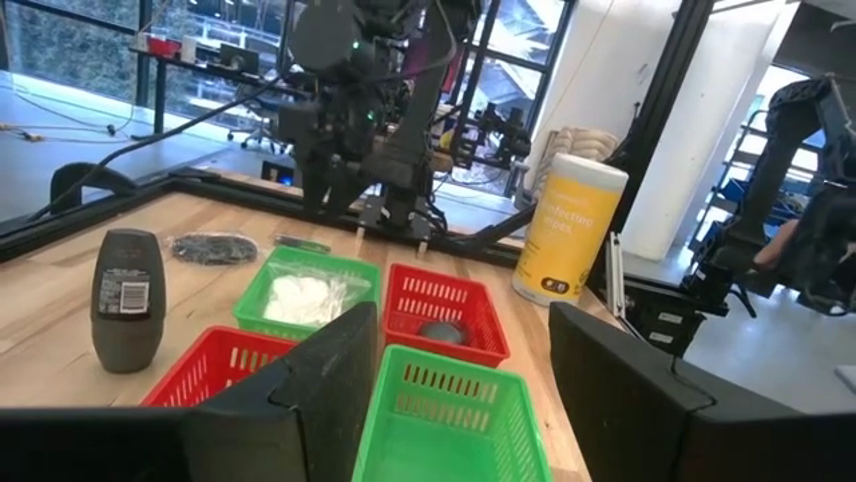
gap fingertips the green basket at [450, 433] (cm) = 27.1
fingers to the red basket at [230, 352] forward along the gripper's pointing direction (cm) = 16.6
the red basket at [230, 352] L-R distance from jaws (cm) = left: 15.3
vertical error from the gripper axis to the red basket at [230, 352], wrist view (cm) = down: 12.1
